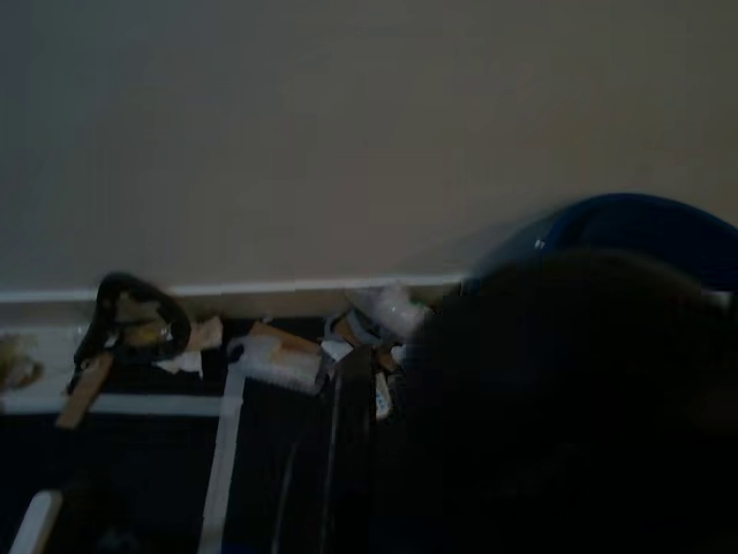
Of the pair the spot at pixel column 278, row 249 and the spot at pixel column 413, row 100, the one farther out is the spot at pixel column 278, row 249.
Between the spot at pixel column 430, row 17 and the spot at pixel column 702, row 278, the one that comes first in depth is the spot at pixel column 430, row 17.
The camera is separated from the spot at pixel column 193, row 411 by 67.4 centimetres.
Depth-wise, of the spot at pixel column 278, row 129 and the spot at pixel column 422, row 50, the nearer is the spot at pixel column 422, row 50.
The spot at pixel column 278, row 129 lies at a distance from the spot at pixel column 413, row 100 of about 13.8 centimetres.
The spot at pixel column 702, row 278 and the spot at pixel column 278, row 249 sit about 52.3 centimetres from each other.
The distance of the spot at pixel column 430, row 17 from the spot at pixel column 193, row 411 is about 58.6 centimetres.
